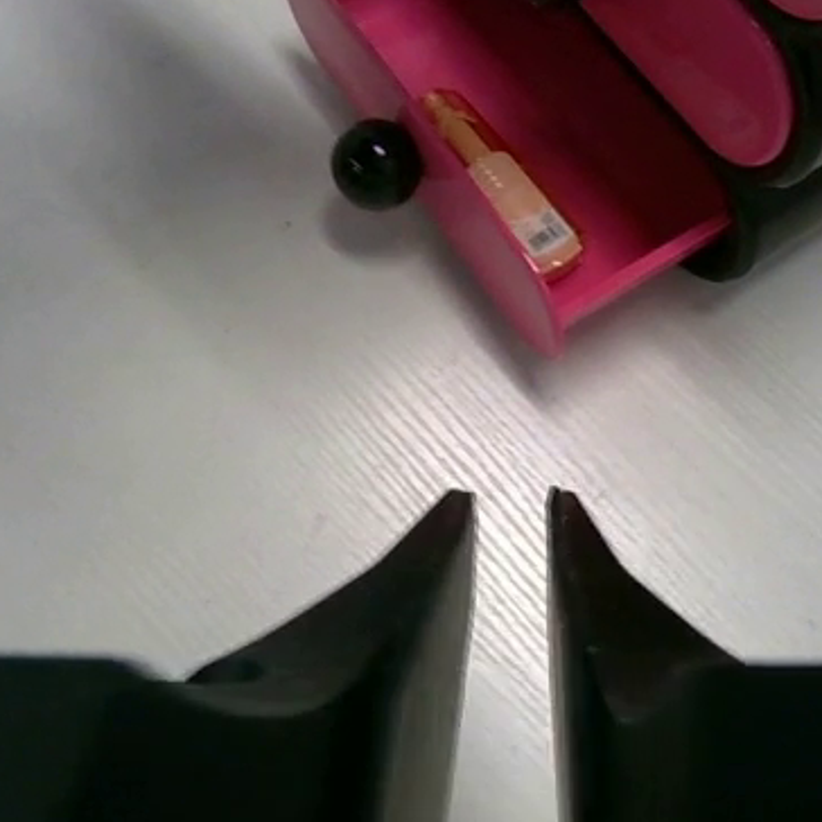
Question: Please check if the black knob at pixel (x=373, y=159)'s width goes beyond 1.7 cm.
1: Yes
2: No
Answer: 1

Question: Depth estimate for the black knob at pixel (x=373, y=159), please.
1: 15 cm
2: 29 cm
3: 56 cm
Answer: 2

